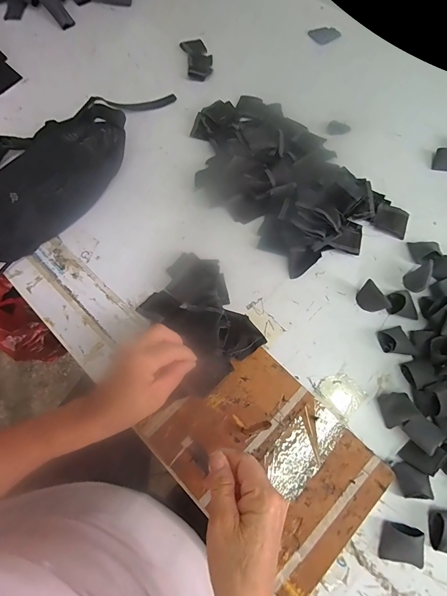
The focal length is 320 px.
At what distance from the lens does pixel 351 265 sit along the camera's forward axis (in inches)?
18.52

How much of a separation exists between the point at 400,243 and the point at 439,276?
2.81 inches

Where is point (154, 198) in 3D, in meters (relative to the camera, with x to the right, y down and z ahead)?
(-0.114, -0.164, 0.524)

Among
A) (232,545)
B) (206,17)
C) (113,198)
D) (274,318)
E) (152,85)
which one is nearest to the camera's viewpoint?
(232,545)

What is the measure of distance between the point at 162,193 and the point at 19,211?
0.21 metres

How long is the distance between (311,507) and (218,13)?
3.081 feet

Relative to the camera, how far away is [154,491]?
498 millimetres

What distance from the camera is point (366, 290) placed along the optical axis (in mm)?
440

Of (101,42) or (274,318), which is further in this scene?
(101,42)

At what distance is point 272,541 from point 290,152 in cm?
51.2

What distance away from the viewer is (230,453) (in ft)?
0.92

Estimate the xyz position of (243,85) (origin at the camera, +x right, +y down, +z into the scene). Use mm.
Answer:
(38, -408, 610)

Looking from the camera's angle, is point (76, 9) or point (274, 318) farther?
point (76, 9)

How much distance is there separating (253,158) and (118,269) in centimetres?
27.4

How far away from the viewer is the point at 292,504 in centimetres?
35.3

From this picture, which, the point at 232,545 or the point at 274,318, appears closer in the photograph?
the point at 232,545

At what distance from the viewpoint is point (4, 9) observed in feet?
2.34

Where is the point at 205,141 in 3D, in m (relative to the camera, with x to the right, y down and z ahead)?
(-0.031, -0.272, 0.554)

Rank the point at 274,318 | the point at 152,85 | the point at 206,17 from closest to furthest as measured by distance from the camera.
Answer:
the point at 274,318
the point at 152,85
the point at 206,17

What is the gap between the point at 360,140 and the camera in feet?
1.82

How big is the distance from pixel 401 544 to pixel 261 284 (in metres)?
0.34

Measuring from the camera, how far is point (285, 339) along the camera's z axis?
0.43 meters

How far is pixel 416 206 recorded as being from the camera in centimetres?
50.8
